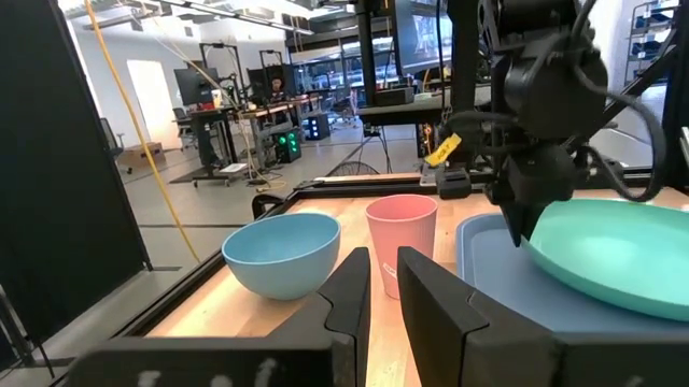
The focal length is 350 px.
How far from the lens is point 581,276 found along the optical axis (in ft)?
1.136

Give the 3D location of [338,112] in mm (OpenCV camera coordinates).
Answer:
(-136, -1332, 5481)

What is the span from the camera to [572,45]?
269 millimetres

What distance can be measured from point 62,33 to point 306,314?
292.1 centimetres

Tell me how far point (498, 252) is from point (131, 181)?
581.8 cm

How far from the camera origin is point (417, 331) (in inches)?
3.32

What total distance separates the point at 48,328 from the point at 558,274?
104.38 inches

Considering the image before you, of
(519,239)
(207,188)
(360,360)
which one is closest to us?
(360,360)

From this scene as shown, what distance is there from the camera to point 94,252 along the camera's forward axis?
2.308 m

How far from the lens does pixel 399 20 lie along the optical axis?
1.269 metres

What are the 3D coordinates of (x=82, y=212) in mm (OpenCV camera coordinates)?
(-1710, 99, 2226)

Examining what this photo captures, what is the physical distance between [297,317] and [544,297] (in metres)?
0.406

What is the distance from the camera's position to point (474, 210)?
25.78 inches

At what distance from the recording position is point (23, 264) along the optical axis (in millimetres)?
1890

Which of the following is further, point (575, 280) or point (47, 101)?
point (47, 101)

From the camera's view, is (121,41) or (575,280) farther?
(121,41)

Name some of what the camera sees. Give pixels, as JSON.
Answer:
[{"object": "bowl", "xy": [282, 253]}]

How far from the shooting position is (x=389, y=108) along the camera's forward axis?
4.303ft
